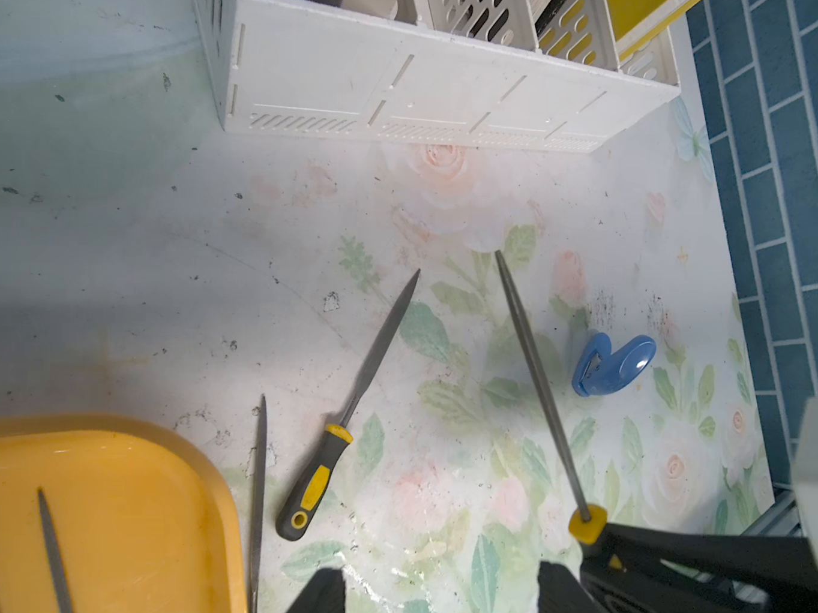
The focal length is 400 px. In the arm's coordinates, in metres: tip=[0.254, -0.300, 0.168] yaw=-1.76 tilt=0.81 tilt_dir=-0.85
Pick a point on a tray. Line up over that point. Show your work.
Tray: pixel (128, 519)
Going straight down, the gripper lands at: (287, 475)
Gap right in the picture: about -0.071 m
Gap up in the picture: about -0.013 m
Picture right, in the arm's axes = (cos(yaw), sin(yaw)) = (cos(-1.76), sin(-1.76)) = (-0.188, -0.982)
Picture up, in the arm's axes = (-sin(yaw), cos(yaw)) = (0.982, -0.188)
Move = gap right * picture right + gap up * picture up = -0.071 * (-0.188, -0.982) + (-0.013) * (0.982, -0.188) = (0.001, 0.072) m
Target = tip + move = (0.254, -0.300) + (0.001, 0.072) = (0.255, -0.228) m
Length of the move = sqrt(0.001^2 + 0.072^2) = 0.072 m
Already lined up (within 0.02 m)? 0.072 >= 0.02, so no
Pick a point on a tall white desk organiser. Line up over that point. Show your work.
Tall white desk organiser: pixel (439, 93)
Going straight down, the gripper lands at: (287, 475)
Gap right in the picture: about 0.066 m
Gap up in the picture: about 0.210 m
Picture right, in the arm's axes = (cos(yaw), sin(yaw)) = (cos(-1.76), sin(-1.76)) = (-0.188, -0.982)
Picture up, in the arm's axes = (-sin(yaw), cos(yaw)) = (0.982, -0.188)
Move = gap right * picture right + gap up * picture up = 0.066 * (-0.188, -0.982) + 0.210 * (0.982, -0.188) = (0.194, -0.104) m
Target = tip + move = (0.254, -0.300) + (0.194, -0.104) = (0.448, -0.404) m
Length of the move = sqrt(0.194^2 + (-0.104)^2) = 0.220 m
Already lined up (within 0.02 m)? 0.220 >= 0.02, so no
